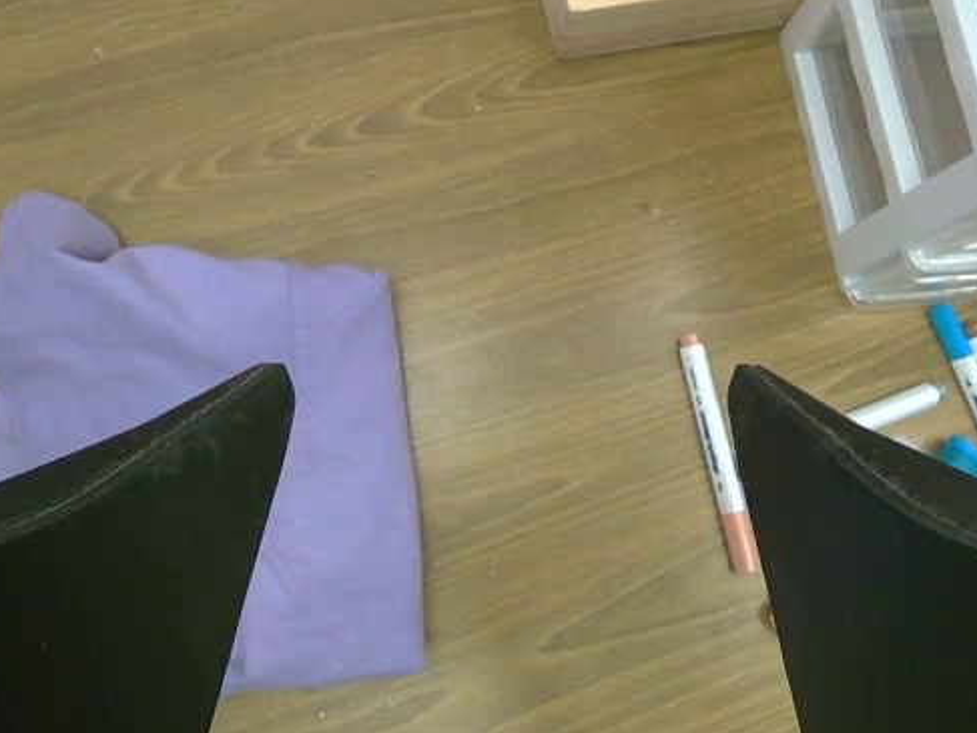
If the arm jogs its gripper a bit to the left in the camera image, does that move it away from or toward the pink-ended pen at (693, 368)? Answer in JSON.
Answer:
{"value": "away from"}
With x increasing to the right across the image, is the x-coordinate of the pink-ended pen at (693, 368) greater than that of the blue cap at (943, 318)? Answer in JSON.
Answer:
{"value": "no"}
If this image were split down the middle into two tiles, which tile would hold the part of the purple cloth at (91, 334), left or right? Answer in JSON.
Answer:
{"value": "left"}
